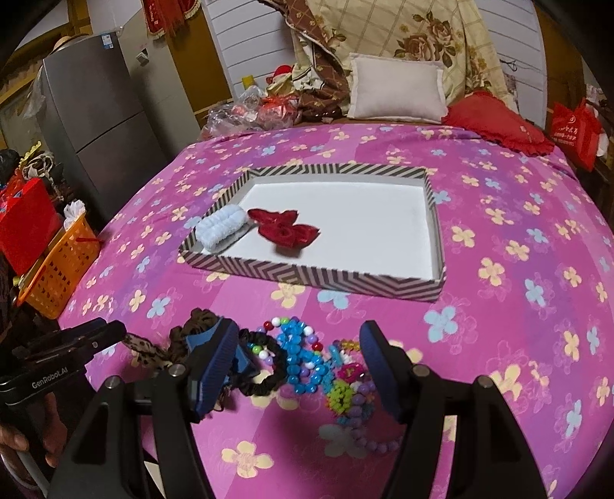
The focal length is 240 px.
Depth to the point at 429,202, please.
0.271 meters
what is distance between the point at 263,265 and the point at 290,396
0.136 meters
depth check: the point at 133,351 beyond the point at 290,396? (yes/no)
yes
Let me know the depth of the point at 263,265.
0.250 meters
